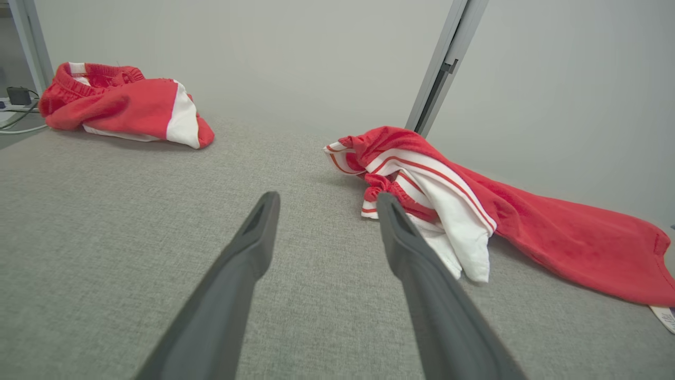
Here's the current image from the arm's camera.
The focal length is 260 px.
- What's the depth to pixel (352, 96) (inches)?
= 26.6
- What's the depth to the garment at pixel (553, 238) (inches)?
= 10.2
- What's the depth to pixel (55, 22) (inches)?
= 23.6
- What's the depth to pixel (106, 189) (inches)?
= 8.9
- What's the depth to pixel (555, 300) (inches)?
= 8.7
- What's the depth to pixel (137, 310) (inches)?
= 6.0
